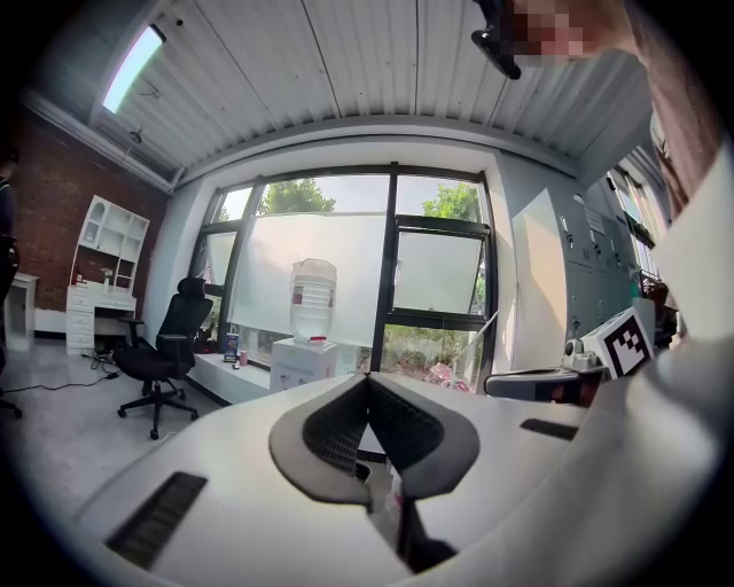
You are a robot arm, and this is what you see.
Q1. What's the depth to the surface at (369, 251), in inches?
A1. The camera is separated from the surface at (369, 251) by 59.3 in.

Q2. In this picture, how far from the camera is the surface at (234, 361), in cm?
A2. The surface at (234, 361) has a depth from the camera of 140.3 cm.

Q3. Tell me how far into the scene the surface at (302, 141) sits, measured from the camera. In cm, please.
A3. The depth of the surface at (302, 141) is 140.1 cm.

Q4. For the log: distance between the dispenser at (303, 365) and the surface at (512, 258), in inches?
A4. The distance from the dispenser at (303, 365) to the surface at (512, 258) is 59.7 in.

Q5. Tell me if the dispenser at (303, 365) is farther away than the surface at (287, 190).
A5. No

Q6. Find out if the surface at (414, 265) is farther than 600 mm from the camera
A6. Yes

